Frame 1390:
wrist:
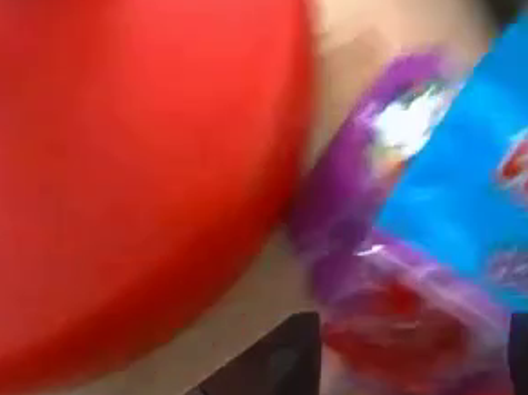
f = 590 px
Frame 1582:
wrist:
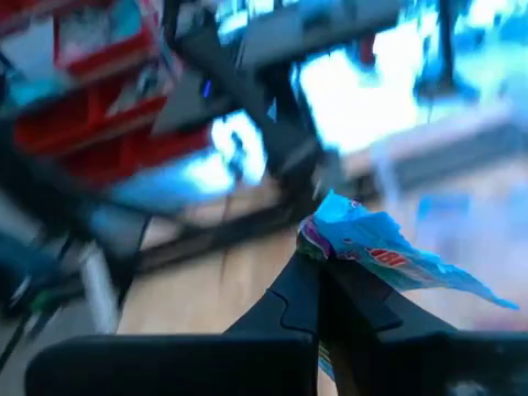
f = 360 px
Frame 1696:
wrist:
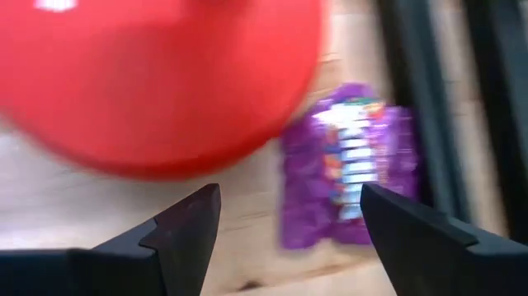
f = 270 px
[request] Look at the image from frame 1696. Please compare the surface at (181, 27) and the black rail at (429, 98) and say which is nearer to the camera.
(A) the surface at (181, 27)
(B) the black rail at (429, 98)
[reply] A
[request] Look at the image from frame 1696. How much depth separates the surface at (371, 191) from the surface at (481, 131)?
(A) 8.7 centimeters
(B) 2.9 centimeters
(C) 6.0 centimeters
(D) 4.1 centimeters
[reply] C
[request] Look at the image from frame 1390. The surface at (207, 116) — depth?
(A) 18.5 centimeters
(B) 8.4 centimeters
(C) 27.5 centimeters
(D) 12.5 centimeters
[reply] D
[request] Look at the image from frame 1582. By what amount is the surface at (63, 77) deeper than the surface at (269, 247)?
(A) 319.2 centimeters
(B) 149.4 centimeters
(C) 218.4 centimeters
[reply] B
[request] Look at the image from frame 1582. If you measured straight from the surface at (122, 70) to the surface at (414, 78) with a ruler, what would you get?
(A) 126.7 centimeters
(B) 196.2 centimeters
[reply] B
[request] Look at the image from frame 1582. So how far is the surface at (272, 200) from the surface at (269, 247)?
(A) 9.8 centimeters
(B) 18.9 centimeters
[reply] A
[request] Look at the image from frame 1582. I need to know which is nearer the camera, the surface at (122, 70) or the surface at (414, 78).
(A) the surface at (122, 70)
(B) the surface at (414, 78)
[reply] A
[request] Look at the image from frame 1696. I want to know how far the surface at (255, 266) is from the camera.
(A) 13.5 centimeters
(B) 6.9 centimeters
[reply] A
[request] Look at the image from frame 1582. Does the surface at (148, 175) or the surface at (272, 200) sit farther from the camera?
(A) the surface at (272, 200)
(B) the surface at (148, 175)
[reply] B
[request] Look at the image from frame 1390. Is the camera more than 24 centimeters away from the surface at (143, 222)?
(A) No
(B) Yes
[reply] A
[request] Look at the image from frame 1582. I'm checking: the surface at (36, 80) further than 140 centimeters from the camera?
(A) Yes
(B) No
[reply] A
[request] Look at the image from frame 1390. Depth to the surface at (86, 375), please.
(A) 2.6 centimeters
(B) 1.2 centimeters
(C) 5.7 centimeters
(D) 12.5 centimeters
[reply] D
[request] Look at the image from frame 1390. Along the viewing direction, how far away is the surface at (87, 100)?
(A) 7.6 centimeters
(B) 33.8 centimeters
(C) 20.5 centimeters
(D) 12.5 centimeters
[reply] D
